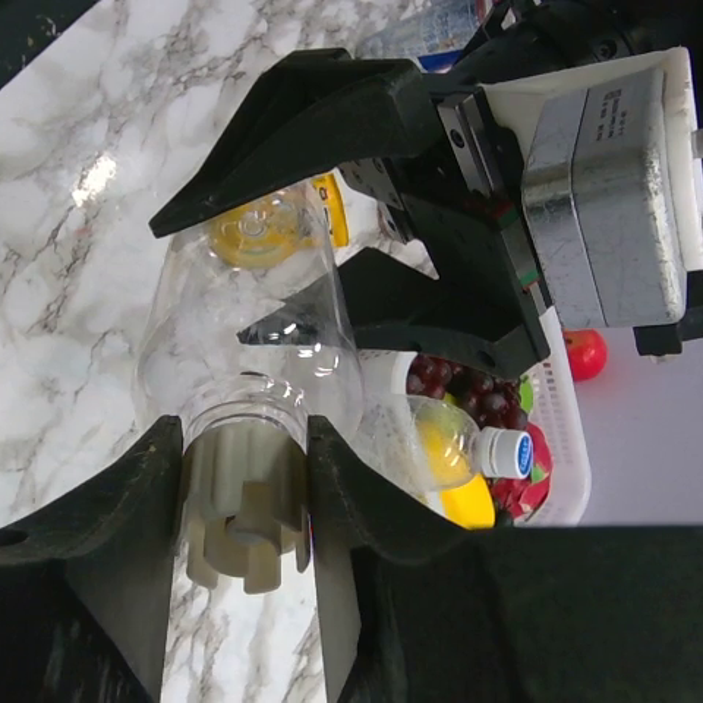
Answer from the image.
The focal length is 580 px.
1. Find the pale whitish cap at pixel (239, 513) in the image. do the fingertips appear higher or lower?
The fingertips are higher in the image.
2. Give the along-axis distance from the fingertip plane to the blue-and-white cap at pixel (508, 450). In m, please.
Close to 0.099 metres.
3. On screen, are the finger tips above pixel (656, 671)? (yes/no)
Yes.
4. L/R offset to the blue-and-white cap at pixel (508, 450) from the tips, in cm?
Roughly 15.5 centimetres right for the blue-and-white cap at pixel (508, 450).
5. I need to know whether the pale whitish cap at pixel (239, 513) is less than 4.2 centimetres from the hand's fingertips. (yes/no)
yes
